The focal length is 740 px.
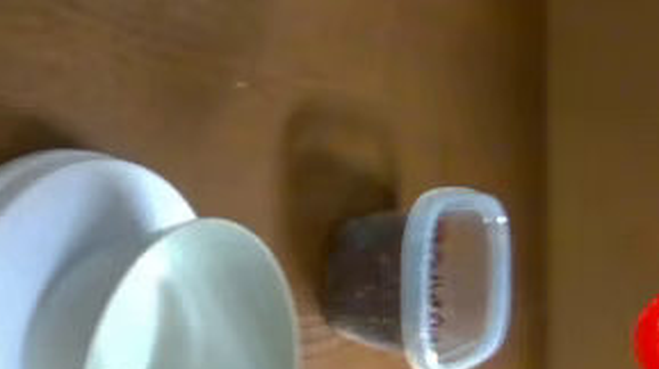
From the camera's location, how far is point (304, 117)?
472 millimetres

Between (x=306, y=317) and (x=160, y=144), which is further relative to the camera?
(x=306, y=317)

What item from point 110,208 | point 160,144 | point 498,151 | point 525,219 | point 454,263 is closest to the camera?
point 110,208

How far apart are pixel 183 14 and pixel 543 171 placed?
62.1 centimetres

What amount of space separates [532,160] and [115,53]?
0.628m

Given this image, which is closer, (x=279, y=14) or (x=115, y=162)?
(x=115, y=162)

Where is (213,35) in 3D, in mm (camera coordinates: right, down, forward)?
(-63, -80, 395)

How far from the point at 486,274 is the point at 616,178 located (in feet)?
1.281

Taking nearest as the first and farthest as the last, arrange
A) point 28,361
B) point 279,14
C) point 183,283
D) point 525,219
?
point 28,361 < point 183,283 < point 279,14 < point 525,219

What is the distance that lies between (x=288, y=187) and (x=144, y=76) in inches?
5.30

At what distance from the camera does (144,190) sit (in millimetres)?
293

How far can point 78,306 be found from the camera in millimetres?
230

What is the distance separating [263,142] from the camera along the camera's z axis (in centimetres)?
43.4

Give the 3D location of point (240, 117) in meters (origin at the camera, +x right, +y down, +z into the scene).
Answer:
(-0.051, -0.038, 0.414)

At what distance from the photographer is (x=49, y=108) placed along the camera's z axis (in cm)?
29.7

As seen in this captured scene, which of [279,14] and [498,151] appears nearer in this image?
[279,14]

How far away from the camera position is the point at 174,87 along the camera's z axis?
1.202ft

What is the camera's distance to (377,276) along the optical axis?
479 mm

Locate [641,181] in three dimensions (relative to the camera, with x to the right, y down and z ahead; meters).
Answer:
(0.332, -0.003, 0.884)

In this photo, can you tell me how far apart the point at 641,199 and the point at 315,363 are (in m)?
0.540

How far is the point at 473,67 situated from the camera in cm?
72.4

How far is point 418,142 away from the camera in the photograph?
2.026 ft

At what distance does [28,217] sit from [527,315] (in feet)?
2.271
